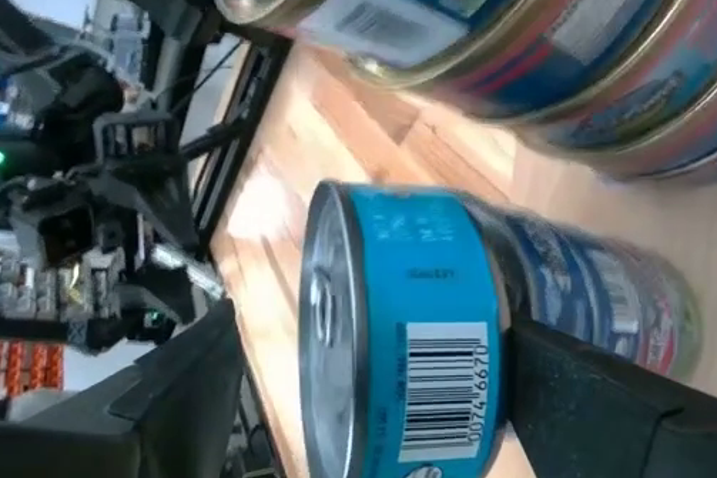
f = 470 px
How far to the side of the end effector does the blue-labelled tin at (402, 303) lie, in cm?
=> right by 0.5
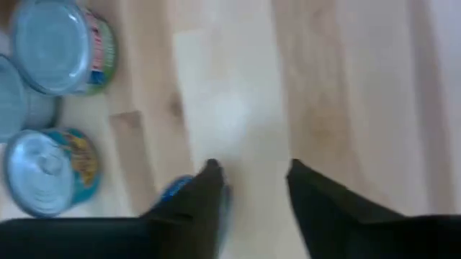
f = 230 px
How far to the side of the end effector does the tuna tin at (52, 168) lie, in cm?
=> left by 17.0
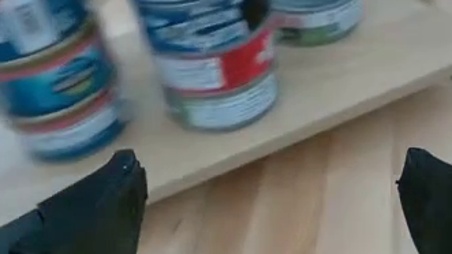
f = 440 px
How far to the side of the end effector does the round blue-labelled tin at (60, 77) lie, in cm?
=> left by 10.5
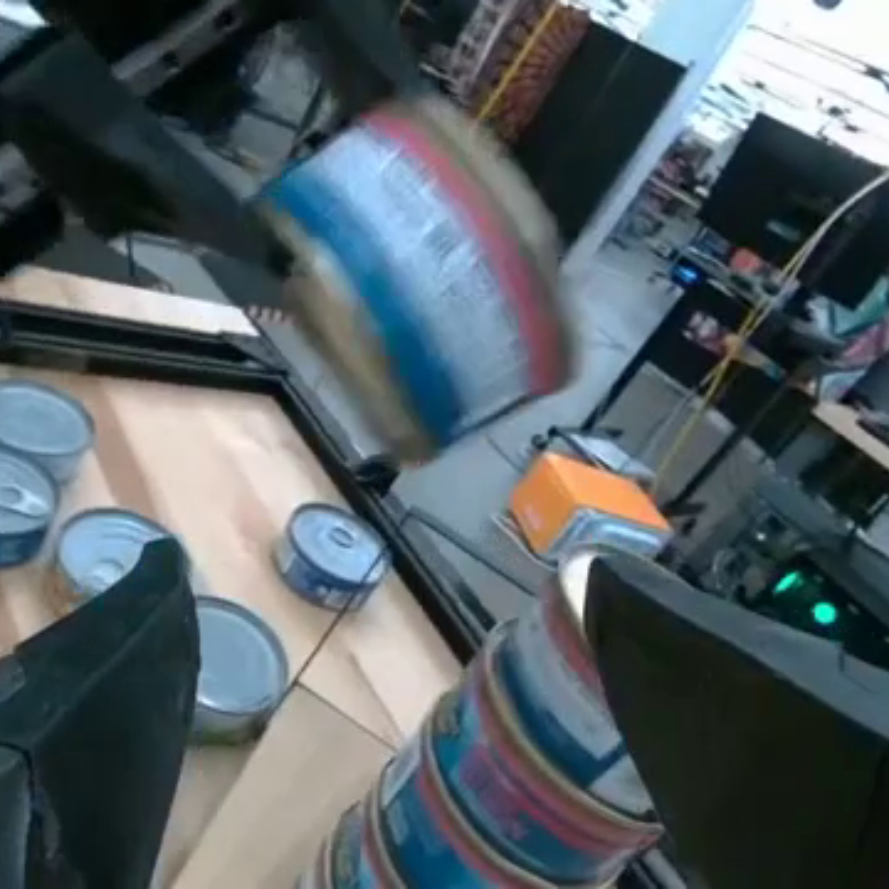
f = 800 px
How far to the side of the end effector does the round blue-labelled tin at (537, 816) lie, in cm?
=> right by 5.6
